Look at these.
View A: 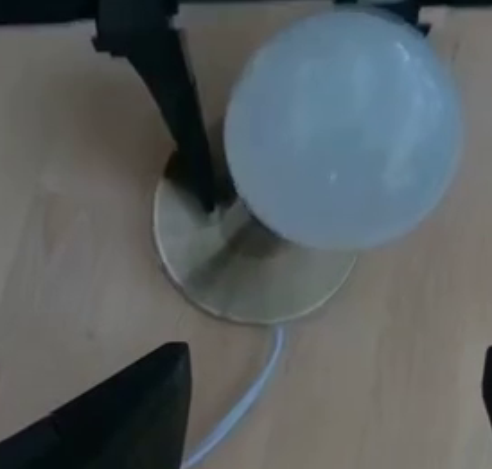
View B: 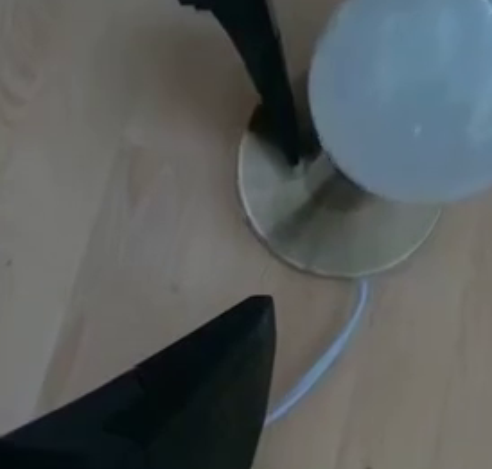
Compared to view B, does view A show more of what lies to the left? no
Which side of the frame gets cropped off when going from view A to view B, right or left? right
